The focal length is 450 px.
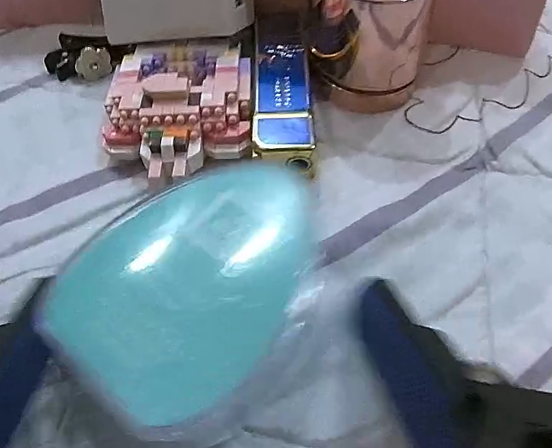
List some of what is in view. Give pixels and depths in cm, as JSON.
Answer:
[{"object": "rose-gold cylinder", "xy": [371, 28], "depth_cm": 12.7}, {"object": "blue gold-trimmed box", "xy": [282, 100], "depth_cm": 14.1}, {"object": "glossy teal egg-shaped case", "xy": [179, 317], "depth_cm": 6.9}, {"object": "white charger", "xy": [175, 14], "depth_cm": 13.8}, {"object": "quilted bed", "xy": [544, 223], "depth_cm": 12.8}, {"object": "pink brick model", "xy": [179, 108], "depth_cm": 13.1}]

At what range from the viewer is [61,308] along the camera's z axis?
0.070m

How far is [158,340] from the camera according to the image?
0.220 ft

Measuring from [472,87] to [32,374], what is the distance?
0.175m

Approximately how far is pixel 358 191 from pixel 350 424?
0.069 metres

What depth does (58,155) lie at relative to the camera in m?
0.145

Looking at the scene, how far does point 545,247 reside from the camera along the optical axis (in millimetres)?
124

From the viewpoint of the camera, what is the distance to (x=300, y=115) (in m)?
0.138

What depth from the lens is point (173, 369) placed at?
0.066 meters

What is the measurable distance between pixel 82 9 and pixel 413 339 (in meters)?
0.196

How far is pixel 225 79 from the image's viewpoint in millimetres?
137

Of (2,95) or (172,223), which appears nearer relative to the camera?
(172,223)

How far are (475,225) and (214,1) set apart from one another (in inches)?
4.38

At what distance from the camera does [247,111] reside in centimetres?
14.0

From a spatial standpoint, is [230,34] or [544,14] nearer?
[230,34]

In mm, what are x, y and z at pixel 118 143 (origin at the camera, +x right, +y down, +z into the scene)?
(-51, -26, 137)

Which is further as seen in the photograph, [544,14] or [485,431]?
[544,14]

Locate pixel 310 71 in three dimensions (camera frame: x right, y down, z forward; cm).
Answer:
(1.4, -5.5, 15.8)
